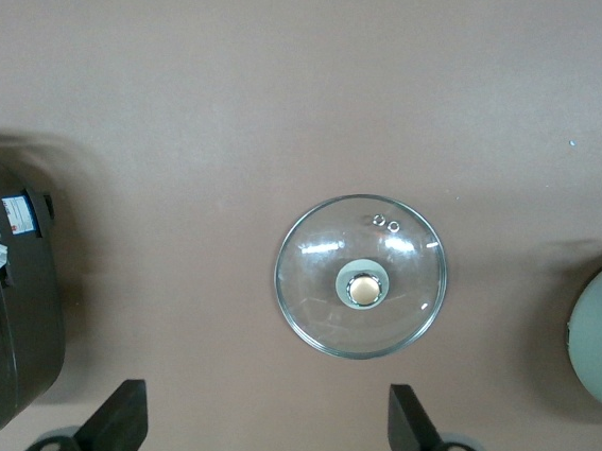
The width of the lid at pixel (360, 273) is 242 mm.
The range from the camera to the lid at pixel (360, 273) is 534 mm.
